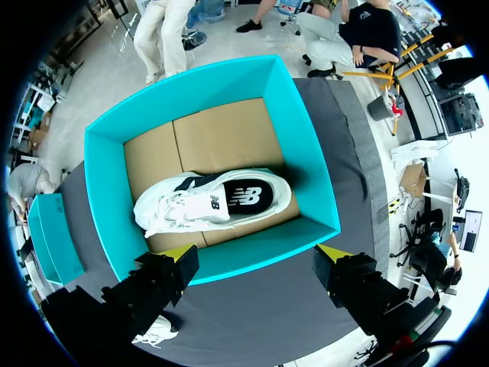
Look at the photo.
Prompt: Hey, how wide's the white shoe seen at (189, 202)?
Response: About 8.4 centimeters, judging by the image.

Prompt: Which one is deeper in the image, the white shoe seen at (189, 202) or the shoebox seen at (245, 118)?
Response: The shoebox is further.

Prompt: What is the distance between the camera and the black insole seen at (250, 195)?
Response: The camera is 27.8 centimeters from the black insole seen at (250, 195).

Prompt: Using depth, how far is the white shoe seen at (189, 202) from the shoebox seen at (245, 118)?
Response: 21.0 centimeters

